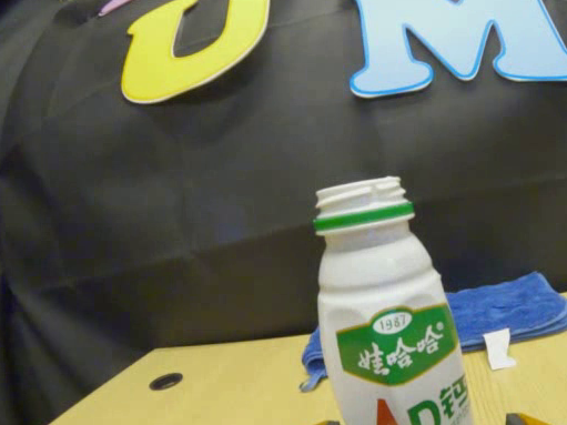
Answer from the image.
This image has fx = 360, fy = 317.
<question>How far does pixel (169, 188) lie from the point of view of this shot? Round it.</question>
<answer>The distance between the lens and pixel (169, 188) is 57 cm.</answer>
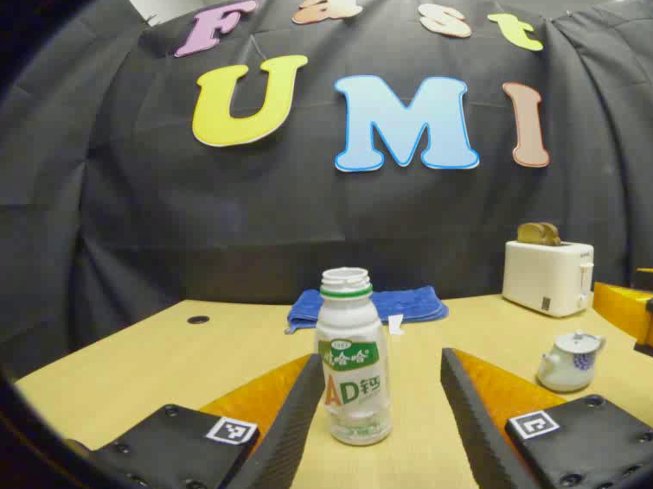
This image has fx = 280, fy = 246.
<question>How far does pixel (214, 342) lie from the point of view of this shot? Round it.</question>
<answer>The distance between the lens and pixel (214, 342) is 46 cm.</answer>
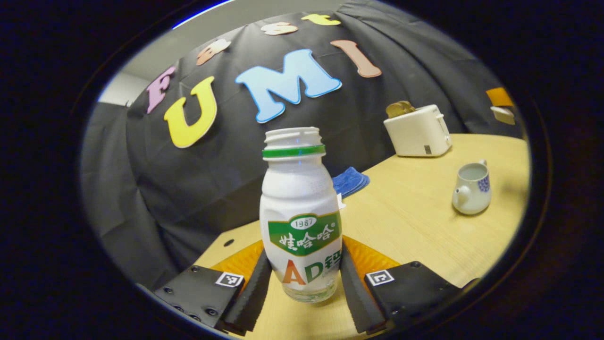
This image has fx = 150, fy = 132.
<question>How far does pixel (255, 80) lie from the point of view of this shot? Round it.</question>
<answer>The distance between the lens and pixel (255, 80) is 48 cm.</answer>
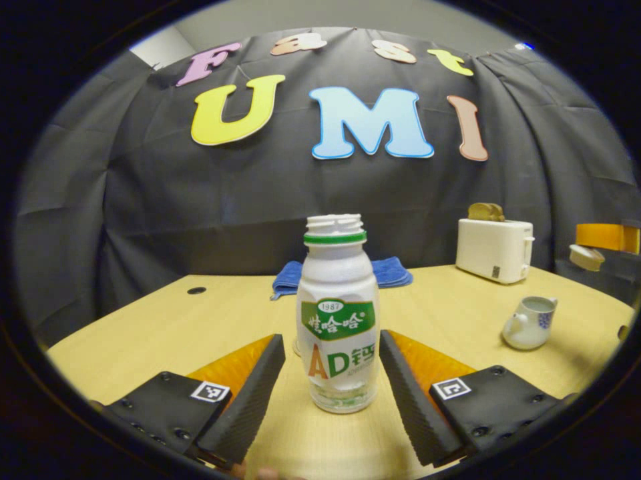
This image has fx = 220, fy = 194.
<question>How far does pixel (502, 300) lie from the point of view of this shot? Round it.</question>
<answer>The distance between the lens and pixel (502, 300) is 30 cm.</answer>
